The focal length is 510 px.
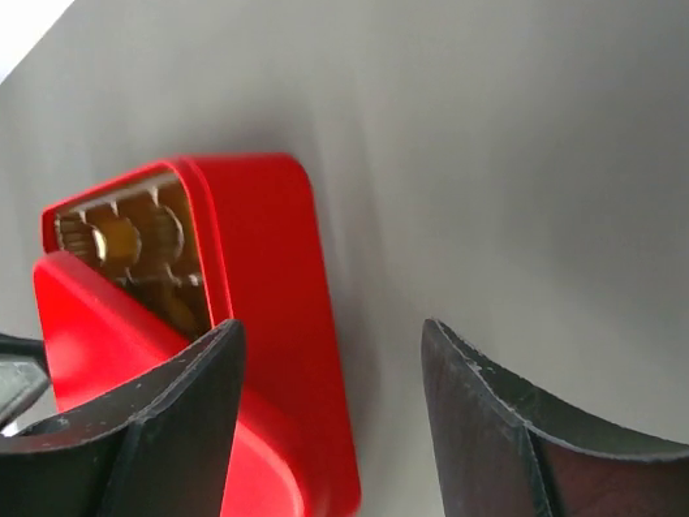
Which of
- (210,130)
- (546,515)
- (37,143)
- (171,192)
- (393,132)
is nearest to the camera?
(546,515)

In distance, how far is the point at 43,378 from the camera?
0.960ft

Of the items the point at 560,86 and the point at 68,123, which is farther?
the point at 68,123

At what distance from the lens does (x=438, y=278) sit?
7.54 inches

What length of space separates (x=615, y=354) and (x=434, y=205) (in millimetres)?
77

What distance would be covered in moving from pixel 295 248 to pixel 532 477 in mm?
166

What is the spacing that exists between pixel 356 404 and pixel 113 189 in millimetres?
156

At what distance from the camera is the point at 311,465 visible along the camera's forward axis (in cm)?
17.1

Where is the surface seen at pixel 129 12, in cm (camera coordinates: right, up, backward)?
(-13.2, 15.1, -31.1)

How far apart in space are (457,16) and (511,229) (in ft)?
0.240

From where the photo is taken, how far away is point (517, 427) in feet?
0.245

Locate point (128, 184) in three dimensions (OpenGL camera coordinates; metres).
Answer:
(-0.100, 0.034, -0.236)

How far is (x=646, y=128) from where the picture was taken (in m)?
0.137

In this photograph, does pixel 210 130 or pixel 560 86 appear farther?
pixel 210 130

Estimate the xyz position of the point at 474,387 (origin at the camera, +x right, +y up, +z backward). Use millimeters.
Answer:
(24, -24, -94)

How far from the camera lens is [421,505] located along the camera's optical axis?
216 millimetres

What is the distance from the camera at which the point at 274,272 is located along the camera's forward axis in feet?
0.704

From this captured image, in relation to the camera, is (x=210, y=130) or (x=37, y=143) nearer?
(x=210, y=130)

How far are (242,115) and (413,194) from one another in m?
0.108

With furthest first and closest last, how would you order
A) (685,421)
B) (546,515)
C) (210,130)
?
(210,130) → (685,421) → (546,515)

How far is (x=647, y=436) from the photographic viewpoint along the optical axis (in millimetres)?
70

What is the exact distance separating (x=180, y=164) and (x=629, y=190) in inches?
6.13

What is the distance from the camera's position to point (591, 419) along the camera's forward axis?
8.0cm
